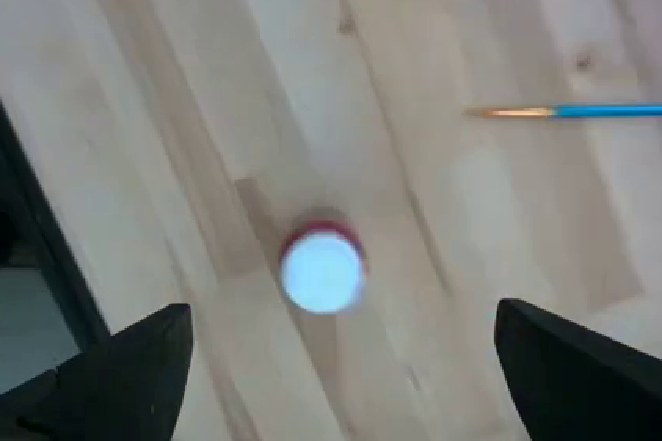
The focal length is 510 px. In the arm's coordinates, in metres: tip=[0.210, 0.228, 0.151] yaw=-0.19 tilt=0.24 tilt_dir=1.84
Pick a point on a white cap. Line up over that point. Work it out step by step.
White cap: pixel (322, 261)
Spot straight below the gripper: (360, 269)
Error right in the picture ≈ -0.013 m
Error up in the picture ≈ 0.003 m
Picture right, in the arm's axes = (cos(yaw), sin(yaw)) = (cos(-0.19), sin(-0.19)) = (0.982, -0.189)
Picture up, in the arm's axes = (-sin(yaw), cos(yaw)) = (0.189, 0.982)
Move = error right · picture right + error up · picture up = -0.013 · (0.982, -0.189) + 0.003 · (0.189, 0.982) = (-0.012, 0.005) m
Goal = tip + move = (0.210, 0.228) + (-0.012, 0.005) = (0.198, 0.233) m
Distance to move = √((-0.012)² + 0.005²) = 0.013 m
Lined up before the move (within 0.02 m)? 0.013 < 0.02, so yes
